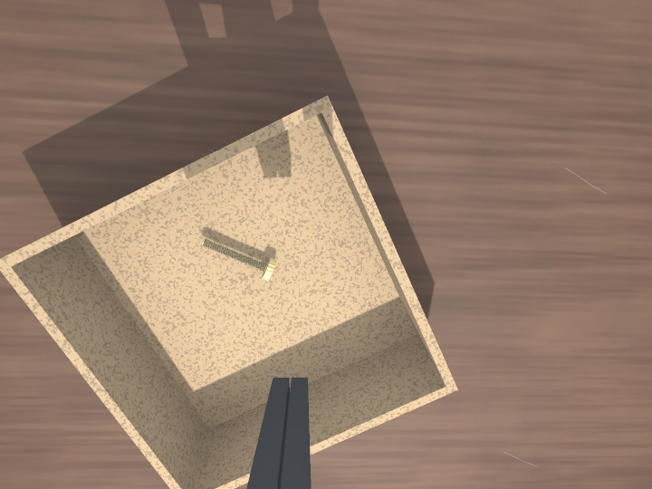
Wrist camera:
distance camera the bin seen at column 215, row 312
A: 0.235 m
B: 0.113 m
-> A: 0.235 m
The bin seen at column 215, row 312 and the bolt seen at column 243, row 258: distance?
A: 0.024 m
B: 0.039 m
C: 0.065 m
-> B: 0.039 m
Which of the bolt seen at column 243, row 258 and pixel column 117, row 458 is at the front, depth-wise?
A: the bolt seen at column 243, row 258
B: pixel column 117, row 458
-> A: the bolt seen at column 243, row 258
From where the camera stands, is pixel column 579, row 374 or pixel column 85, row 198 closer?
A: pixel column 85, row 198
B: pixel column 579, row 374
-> A: pixel column 85, row 198
